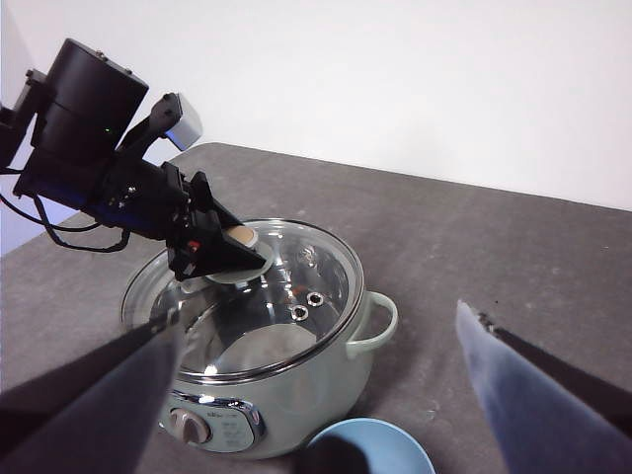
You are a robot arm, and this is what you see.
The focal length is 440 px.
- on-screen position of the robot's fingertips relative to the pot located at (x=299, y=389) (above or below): above
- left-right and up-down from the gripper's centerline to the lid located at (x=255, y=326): 3.3 inches left, 9.1 inches down
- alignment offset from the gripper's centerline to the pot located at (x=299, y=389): 0.8 inches left, 7.4 inches down
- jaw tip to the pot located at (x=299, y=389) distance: 10.6 inches
